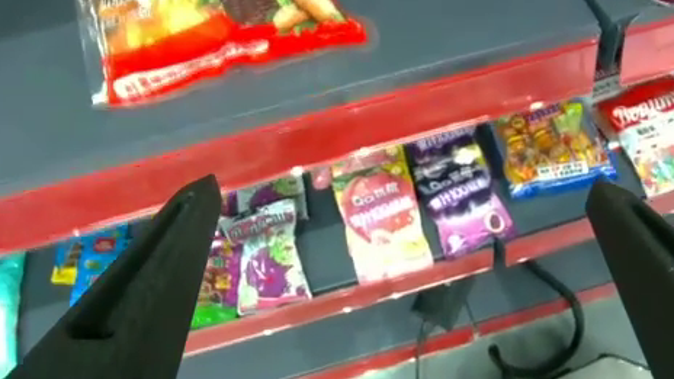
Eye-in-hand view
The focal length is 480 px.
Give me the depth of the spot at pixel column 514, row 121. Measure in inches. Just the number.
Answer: 28.3
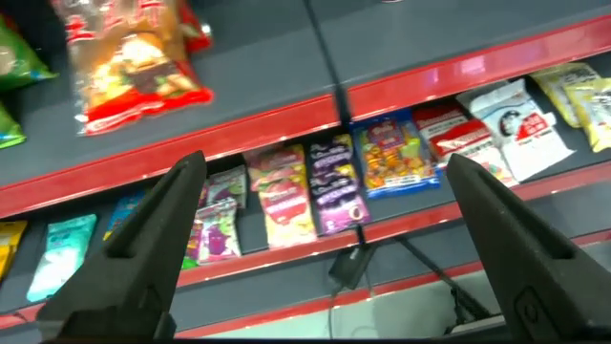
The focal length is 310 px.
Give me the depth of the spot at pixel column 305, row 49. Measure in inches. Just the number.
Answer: 16.4
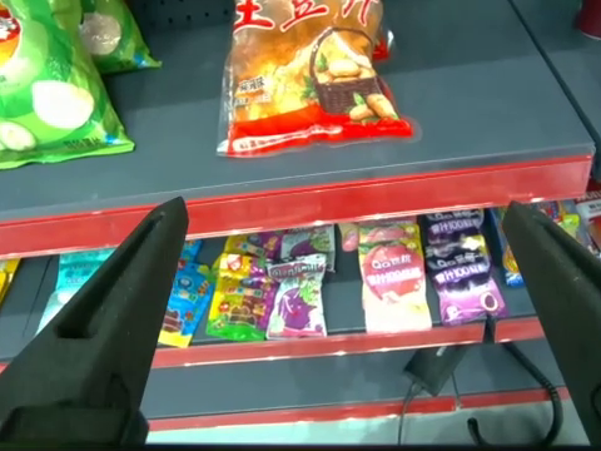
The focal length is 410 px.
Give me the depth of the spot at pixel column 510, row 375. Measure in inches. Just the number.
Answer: 38.8
